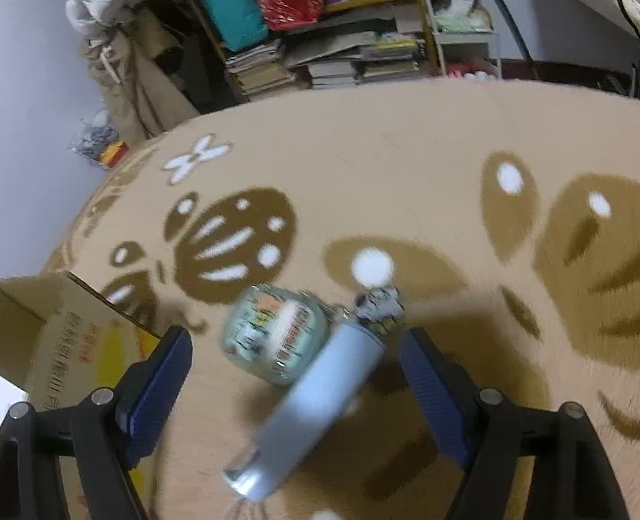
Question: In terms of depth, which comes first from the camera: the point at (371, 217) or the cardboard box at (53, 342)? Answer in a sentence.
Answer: I'd say the cardboard box at (53, 342).

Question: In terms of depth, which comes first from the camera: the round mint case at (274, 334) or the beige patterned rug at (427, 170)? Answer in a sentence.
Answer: I'd say the round mint case.

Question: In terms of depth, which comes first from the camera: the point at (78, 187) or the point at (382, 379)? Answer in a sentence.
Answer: I'd say the point at (382, 379).

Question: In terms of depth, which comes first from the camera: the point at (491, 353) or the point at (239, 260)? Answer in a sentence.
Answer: I'd say the point at (491, 353).

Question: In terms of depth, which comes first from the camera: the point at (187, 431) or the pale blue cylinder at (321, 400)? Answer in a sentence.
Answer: I'd say the pale blue cylinder at (321, 400).

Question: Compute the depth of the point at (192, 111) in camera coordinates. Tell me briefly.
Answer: Roughly 0.987m.

